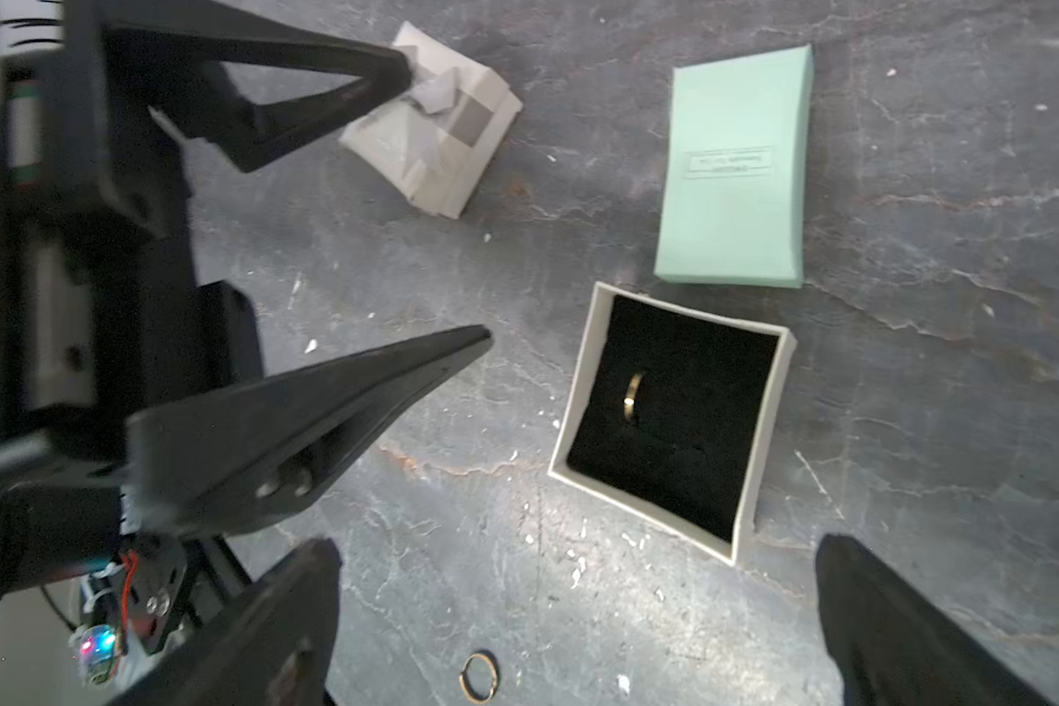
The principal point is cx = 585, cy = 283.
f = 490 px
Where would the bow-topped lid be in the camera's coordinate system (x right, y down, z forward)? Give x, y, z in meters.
(-0.064, -0.063, 0.250)
